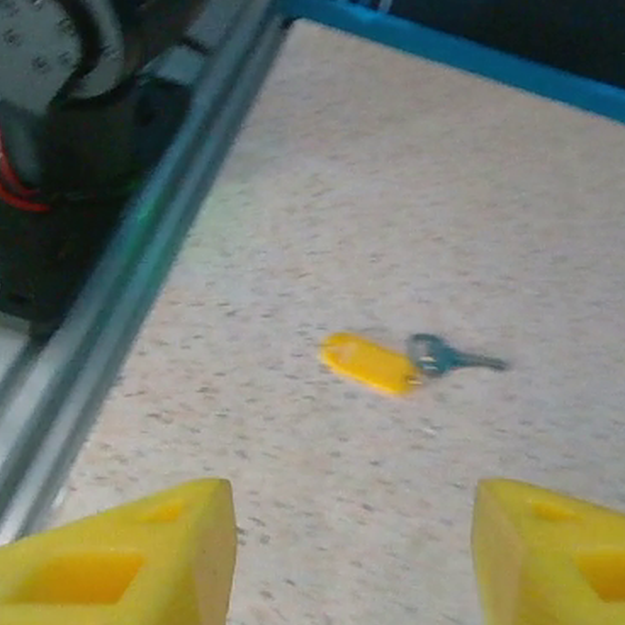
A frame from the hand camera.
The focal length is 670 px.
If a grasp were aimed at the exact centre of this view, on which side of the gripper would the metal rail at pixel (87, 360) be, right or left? left
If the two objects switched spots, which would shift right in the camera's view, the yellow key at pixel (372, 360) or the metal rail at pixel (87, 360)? the metal rail
